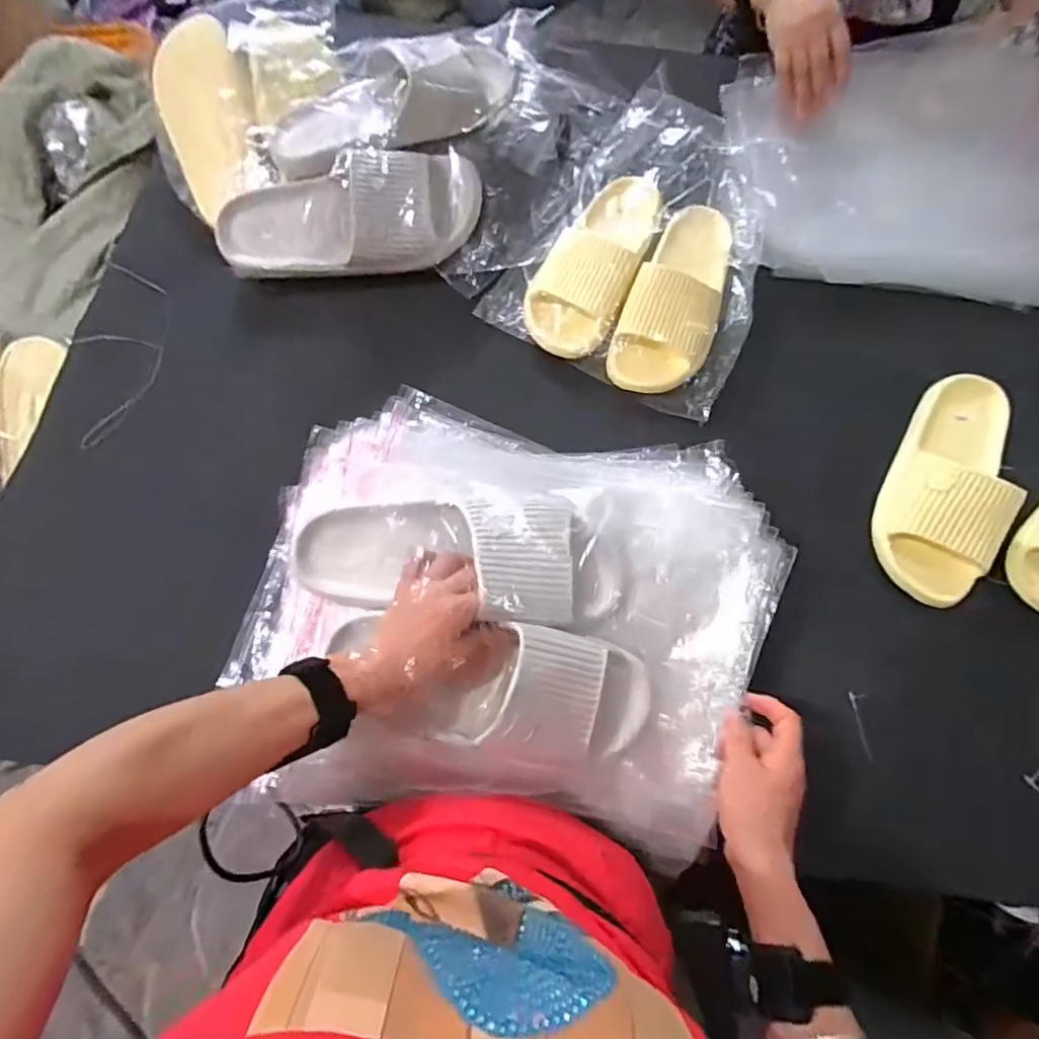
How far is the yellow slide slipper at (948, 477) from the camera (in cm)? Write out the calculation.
Opposite edges: (1000, 385), (908, 596)
Actual size across the line of sight ≈ 23.2 cm
Size in pixels = √((1000 - 908)² + (596 - 385)²) = 230 px
Focal length ≈ 570 px
Distance from the camera = focal length × actual size / size in pixels = 570 × 23.2 / 230 = 57.5 cm
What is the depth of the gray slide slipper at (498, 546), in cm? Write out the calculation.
Opposite edges: (292, 546), (623, 580)
Actual size across the line of sight ≈ 27.7 cm
Size in pixels = √((623 - 292)² + (580 - 546)²) = 333 px
Distance from the camera = focal length × actual size / size in pixels = 570 × 27.7 / 333 = 47.4 cm
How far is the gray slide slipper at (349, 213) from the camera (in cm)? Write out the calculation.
Opposite edges: (217, 218), (480, 208)
Actual size across the line of sight ≈ 29.2 cm
Size in pixels = √((480 - 217)² + (218 - 208)²) = 263 px
Distance from the camera = focal length × actual size / size in pixels = 570 × 29.2 / 263 = 63.3 cm
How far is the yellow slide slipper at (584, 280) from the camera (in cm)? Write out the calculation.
Opposite edges: (638, 176), (549, 353)
Actual size across the line of sight ≈ 22.3 cm
Size in pixels = √((638 - 549)² + (353 - 176)²) = 198 px
Distance from the camera = focal length × actual size / size in pixels = 570 × 22.3 / 198 = 64.2 cm
